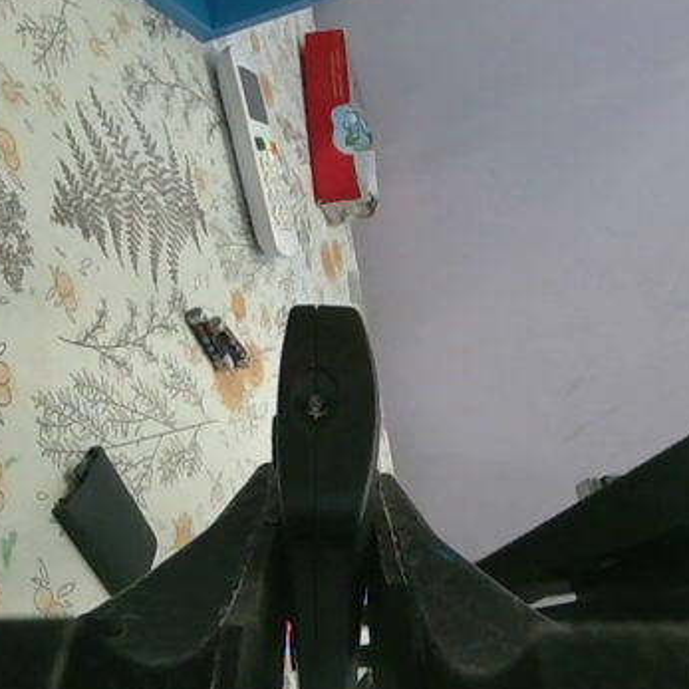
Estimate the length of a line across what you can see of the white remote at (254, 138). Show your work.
Physical span: about 14.2 cm
Edge pixels: (232, 47), (284, 255)
Apparent span = sqrt((284 - 232)^2 + (255 - 47)^2) = 214 px
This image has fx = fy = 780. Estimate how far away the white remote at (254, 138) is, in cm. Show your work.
Depth = focal length * physical span / apparent span = 780 * 14.2 / 214 = 51.8 cm
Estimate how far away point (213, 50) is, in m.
0.54
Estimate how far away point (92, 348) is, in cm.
33.5
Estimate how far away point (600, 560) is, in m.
0.20
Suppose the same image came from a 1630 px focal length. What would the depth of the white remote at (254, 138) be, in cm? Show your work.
Depth = focal length * physical span / apparent span = 1630 * 14.2 / 214 = 108.2 cm
